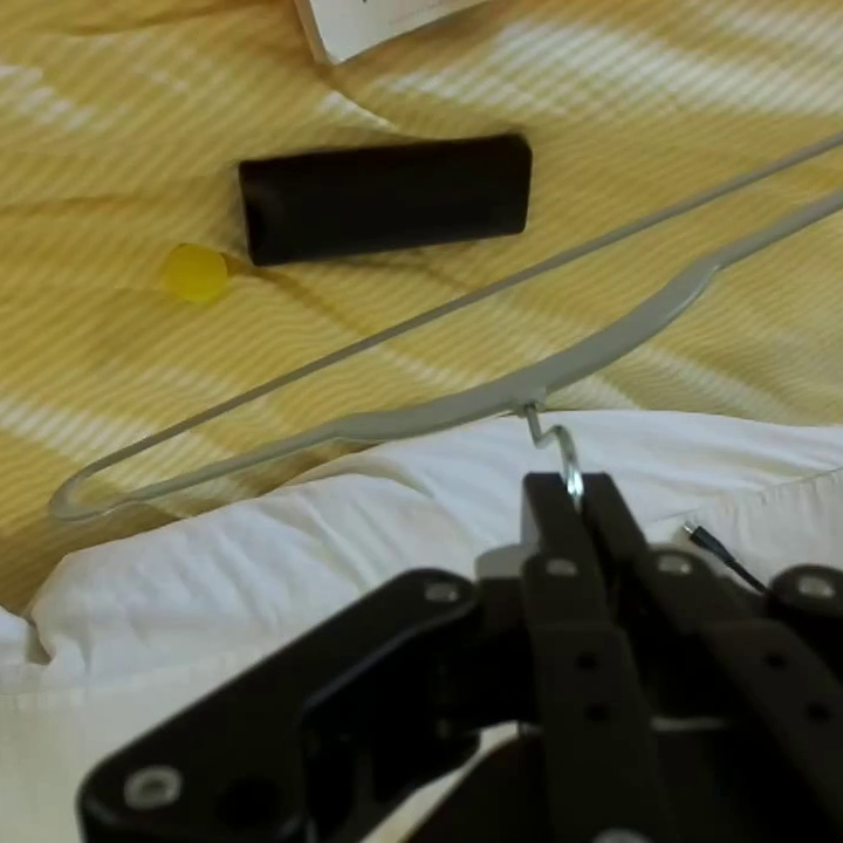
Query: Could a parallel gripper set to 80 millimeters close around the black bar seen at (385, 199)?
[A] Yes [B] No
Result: [A]
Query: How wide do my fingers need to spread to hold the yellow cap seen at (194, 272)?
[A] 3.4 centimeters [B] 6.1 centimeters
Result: [A]
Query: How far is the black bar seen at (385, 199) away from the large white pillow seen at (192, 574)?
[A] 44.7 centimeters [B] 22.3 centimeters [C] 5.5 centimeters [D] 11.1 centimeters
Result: [B]
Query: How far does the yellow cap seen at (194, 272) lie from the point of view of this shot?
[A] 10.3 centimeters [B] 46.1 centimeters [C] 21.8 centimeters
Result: [B]
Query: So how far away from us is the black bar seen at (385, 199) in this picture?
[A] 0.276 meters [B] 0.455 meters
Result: [B]
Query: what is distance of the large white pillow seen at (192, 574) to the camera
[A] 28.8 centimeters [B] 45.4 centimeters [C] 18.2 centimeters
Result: [B]
